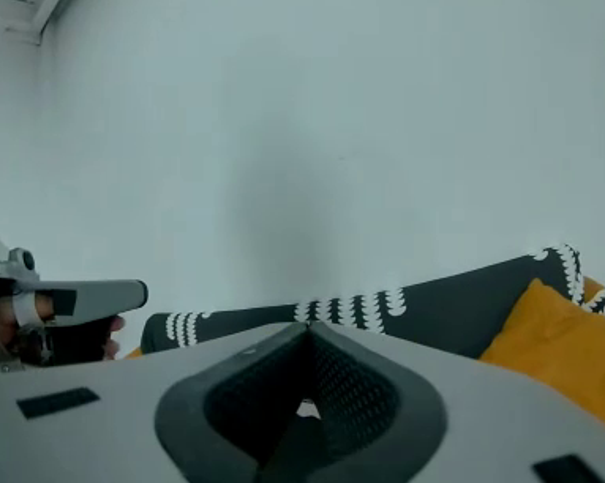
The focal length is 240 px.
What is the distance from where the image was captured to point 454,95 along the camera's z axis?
0.45m

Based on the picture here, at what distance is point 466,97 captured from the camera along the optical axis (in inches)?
17.20

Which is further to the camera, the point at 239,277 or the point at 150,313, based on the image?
the point at 150,313

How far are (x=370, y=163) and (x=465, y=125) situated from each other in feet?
0.84

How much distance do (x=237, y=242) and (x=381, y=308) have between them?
1.526 ft

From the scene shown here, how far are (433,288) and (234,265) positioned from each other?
0.59 metres

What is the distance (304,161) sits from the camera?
60.6cm

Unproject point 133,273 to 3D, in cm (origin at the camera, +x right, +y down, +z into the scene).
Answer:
(-77.5, 16.6, 98.1)

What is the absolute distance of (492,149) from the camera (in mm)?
455

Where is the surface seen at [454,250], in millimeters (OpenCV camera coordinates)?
(389, 31, 554)

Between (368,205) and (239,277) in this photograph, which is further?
(239,277)

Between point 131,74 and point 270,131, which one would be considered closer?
point 270,131

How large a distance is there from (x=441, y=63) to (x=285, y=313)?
805 mm

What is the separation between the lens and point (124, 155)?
81.3 cm

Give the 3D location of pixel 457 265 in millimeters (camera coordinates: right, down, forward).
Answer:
(403, 73, 561)

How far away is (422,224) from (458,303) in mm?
219

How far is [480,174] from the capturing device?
18.97 inches

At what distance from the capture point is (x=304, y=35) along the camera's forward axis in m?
0.50

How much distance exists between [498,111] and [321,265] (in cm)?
61.9

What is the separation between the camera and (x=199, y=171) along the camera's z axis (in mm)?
715

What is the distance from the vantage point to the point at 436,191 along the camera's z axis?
1.731 feet

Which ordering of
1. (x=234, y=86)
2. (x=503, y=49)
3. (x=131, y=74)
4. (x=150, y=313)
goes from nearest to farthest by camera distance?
(x=503, y=49) < (x=234, y=86) < (x=131, y=74) < (x=150, y=313)

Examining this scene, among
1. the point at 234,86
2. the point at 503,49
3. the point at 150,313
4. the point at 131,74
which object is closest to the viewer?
the point at 503,49
